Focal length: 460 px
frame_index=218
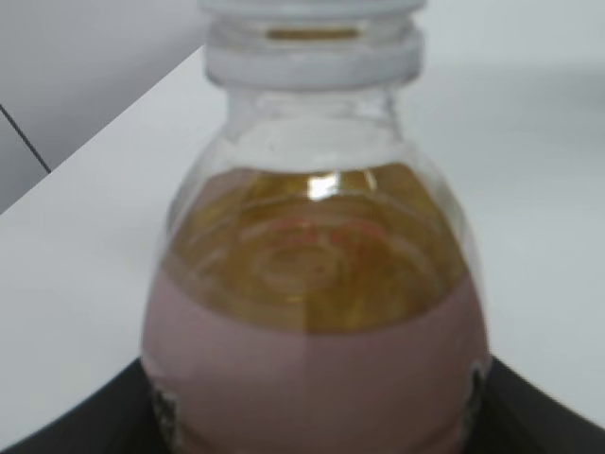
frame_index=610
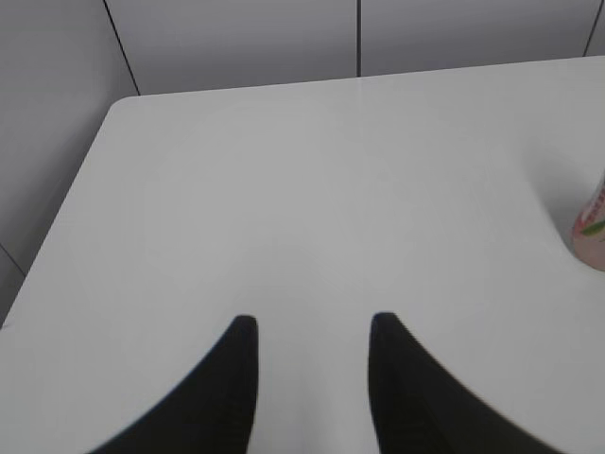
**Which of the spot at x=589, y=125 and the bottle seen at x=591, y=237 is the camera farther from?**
the spot at x=589, y=125

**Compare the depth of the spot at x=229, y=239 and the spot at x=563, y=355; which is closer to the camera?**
the spot at x=563, y=355

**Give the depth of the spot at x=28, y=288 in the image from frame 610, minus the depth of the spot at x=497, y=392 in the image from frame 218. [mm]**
390 mm

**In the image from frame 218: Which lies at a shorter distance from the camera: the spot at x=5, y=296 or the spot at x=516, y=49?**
the spot at x=5, y=296

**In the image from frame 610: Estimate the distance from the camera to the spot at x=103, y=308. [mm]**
447 mm

